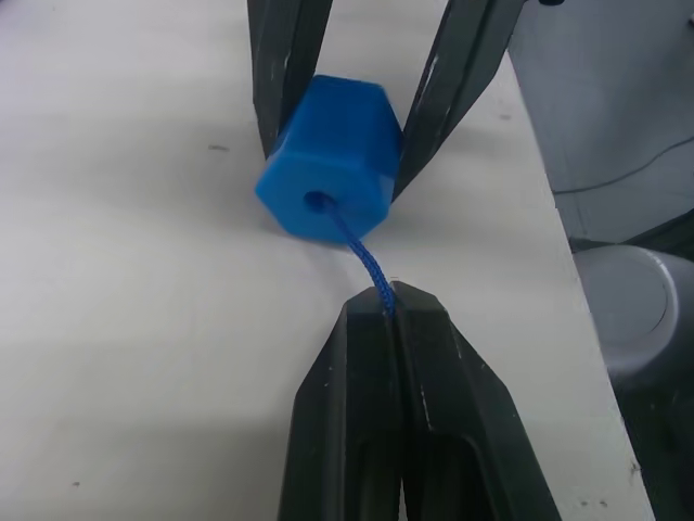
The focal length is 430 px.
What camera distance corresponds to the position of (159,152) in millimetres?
130

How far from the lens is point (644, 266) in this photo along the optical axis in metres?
0.269

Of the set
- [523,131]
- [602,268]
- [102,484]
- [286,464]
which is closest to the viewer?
[286,464]

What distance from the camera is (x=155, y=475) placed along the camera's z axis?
8.5cm

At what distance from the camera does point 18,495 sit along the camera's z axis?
0.267ft

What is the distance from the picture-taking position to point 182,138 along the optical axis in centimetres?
13.4

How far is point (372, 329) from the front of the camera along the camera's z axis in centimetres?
7.4

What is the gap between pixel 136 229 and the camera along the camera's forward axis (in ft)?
0.374

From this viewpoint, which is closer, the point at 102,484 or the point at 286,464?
the point at 286,464

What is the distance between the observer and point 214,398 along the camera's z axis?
94mm

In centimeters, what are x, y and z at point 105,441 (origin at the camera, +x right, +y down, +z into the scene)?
(-5.0, 3.7, 8.7)

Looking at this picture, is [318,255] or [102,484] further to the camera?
[318,255]

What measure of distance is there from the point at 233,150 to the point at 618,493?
135 millimetres

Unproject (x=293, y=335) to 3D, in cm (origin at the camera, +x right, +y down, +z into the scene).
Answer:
(-1.3, 1.8, 10.4)

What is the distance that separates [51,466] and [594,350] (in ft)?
0.423

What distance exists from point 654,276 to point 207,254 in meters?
0.274

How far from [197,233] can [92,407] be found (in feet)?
0.158

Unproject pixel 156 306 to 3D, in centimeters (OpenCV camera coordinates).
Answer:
(-4.6, 1.1, 10.3)

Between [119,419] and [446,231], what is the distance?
9.6 cm

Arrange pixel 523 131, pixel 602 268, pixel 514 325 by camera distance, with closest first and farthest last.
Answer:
pixel 514 325
pixel 523 131
pixel 602 268

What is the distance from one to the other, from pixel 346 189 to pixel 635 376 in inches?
10.11

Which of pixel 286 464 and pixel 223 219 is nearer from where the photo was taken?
pixel 286 464

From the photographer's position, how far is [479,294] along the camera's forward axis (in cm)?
11.7
